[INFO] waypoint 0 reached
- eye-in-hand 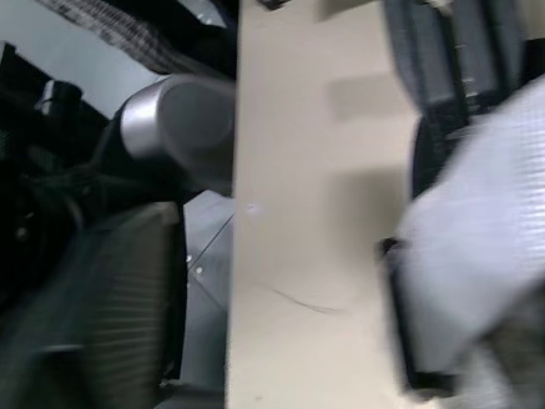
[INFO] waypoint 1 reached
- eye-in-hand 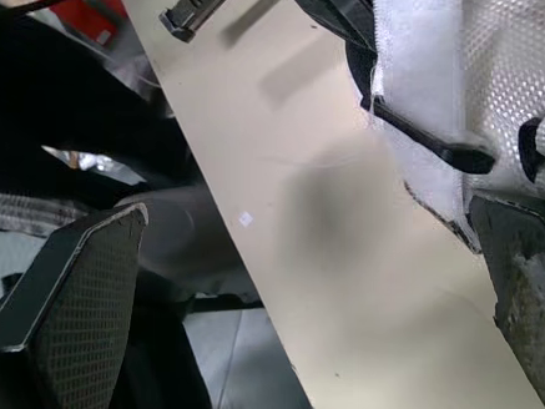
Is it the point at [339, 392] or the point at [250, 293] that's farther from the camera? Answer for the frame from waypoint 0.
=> the point at [250, 293]
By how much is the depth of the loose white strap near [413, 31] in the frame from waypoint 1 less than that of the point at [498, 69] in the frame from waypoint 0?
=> 3.9cm
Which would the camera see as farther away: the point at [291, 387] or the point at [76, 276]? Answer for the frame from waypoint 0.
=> the point at [291, 387]
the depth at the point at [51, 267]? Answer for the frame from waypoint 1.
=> approximately 7.1cm
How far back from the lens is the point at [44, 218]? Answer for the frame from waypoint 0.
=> approximately 25.6cm
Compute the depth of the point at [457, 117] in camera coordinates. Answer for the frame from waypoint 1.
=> approximately 8.2cm
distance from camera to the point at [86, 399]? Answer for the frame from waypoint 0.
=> approximately 7.1cm
